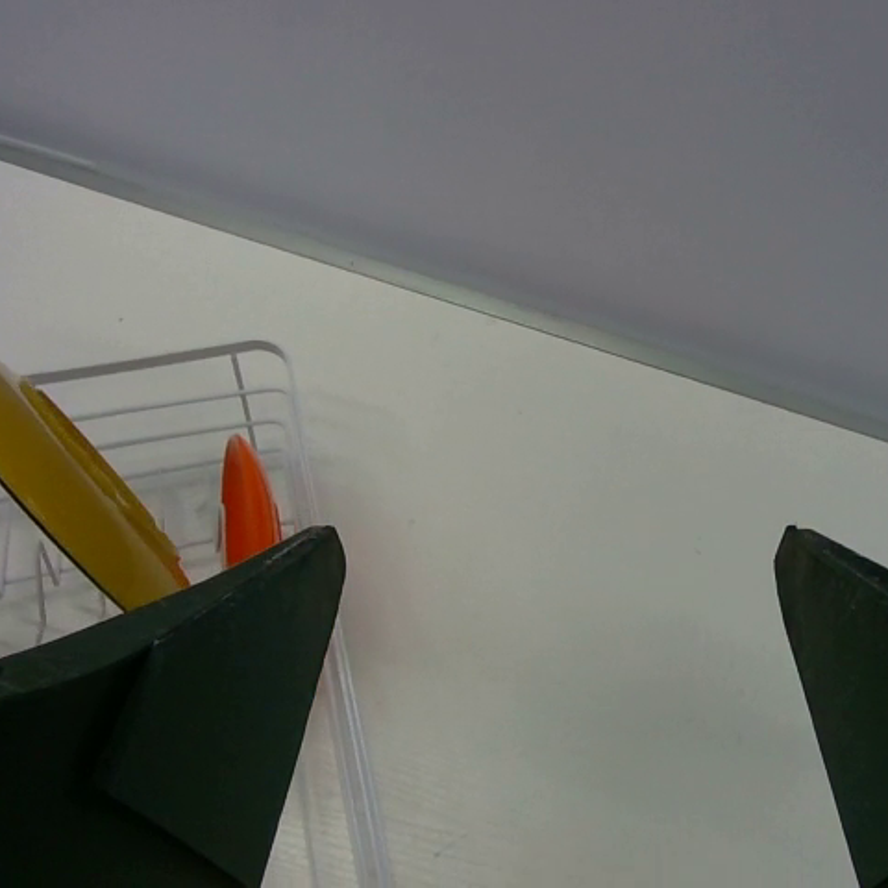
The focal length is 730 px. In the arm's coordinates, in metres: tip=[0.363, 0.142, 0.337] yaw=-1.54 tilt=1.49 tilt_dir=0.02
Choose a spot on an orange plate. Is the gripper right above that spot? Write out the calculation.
Orange plate: pixel (250, 507)
Where the gripper would land: (468, 817)
Gap right in the image: about -0.123 m
Gap up in the image: about 0.112 m
Image right, in the arm's axes = (cos(yaw), sin(yaw)) = (cos(-1.54), sin(-1.54)) = (0.031, -1.000)
Image up, in the arm's axes = (-sin(yaw), cos(yaw)) = (1.000, 0.031)
Move = gap right * image right + gap up * image up = -0.123 * (0.031, -1.000) + 0.112 * (1.000, 0.031) = (0.108, 0.126) m
Target = tip + move = (0.363, 0.142) + (0.108, 0.126) = (0.471, 0.268) m
Length of the move = sqrt(0.108^2 + 0.126^2) = 0.166 m
Lined up (within 0.02 m)? 0.166 >= 0.02, so no
